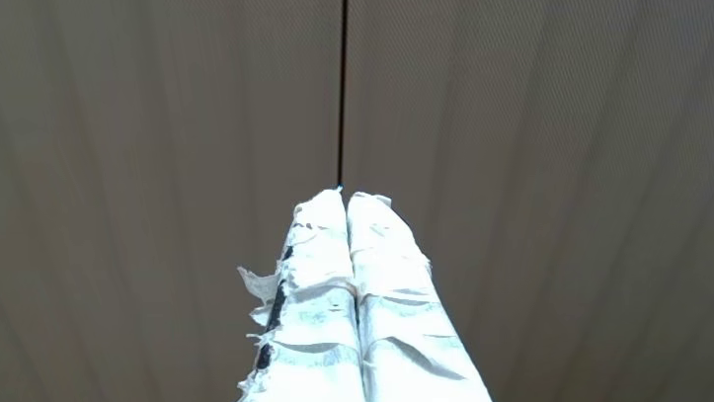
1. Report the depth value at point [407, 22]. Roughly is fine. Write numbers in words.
Thirty-three centimetres
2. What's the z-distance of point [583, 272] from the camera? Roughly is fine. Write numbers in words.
Forty-six centimetres
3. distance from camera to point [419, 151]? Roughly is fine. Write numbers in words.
Thirty-eight centimetres
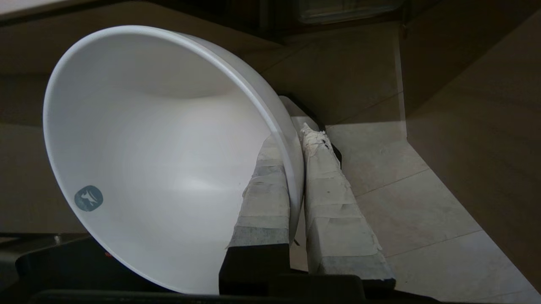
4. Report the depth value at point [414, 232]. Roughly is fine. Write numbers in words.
One hundred nineteen centimetres
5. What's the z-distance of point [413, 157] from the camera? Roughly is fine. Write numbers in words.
One hundred ten centimetres
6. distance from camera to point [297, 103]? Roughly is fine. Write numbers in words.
Ninety-one centimetres
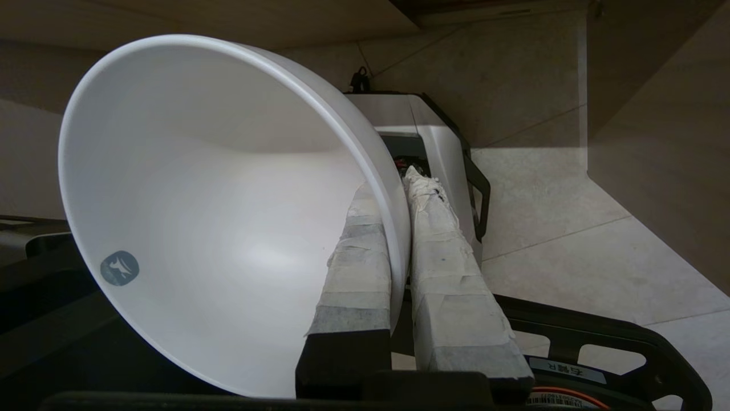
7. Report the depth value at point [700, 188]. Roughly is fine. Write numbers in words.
Forty-two centimetres
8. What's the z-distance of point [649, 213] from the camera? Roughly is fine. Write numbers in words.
Fifty-seven centimetres
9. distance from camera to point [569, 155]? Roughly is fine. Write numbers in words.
One hundred one centimetres
